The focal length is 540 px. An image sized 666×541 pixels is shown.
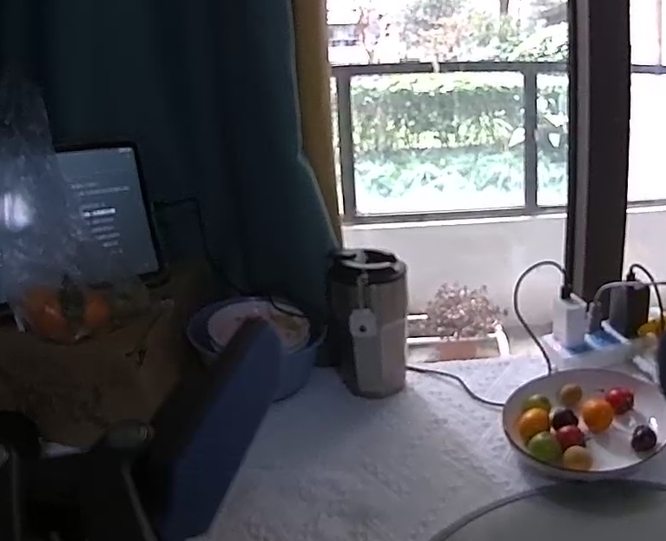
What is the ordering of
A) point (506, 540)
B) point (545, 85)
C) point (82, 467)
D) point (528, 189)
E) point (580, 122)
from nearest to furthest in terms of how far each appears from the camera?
1. point (82, 467)
2. point (506, 540)
3. point (580, 122)
4. point (545, 85)
5. point (528, 189)

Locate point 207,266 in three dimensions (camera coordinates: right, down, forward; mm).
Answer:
(-172, -2, 717)

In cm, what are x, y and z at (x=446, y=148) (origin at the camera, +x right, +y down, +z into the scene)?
(45.0, -48.5, 204.9)

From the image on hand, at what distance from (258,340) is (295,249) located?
1.586 feet

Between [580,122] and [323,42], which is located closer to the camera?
[323,42]

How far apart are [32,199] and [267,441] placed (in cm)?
34.9

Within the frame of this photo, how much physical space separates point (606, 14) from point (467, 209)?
1586 mm

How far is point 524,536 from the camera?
383 millimetres

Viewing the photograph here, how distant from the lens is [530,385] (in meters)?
0.547

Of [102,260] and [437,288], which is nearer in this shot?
[102,260]

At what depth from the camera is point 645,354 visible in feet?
1.880

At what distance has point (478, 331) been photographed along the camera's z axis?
1.927m

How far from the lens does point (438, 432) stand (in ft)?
1.782

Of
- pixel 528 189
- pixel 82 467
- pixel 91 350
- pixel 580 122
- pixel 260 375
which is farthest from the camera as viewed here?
pixel 528 189

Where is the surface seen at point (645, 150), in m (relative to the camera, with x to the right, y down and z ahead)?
(1.363, -0.507, 2.001)

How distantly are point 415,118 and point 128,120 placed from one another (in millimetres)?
1576

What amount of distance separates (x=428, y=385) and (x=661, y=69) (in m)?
2.007

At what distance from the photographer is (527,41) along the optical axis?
178.8cm

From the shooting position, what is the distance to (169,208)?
66.2 centimetres

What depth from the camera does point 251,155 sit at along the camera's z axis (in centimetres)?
55.4

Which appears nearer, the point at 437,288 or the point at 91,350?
the point at 91,350

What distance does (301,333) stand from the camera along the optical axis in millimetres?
628

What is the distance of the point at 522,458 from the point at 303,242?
324mm
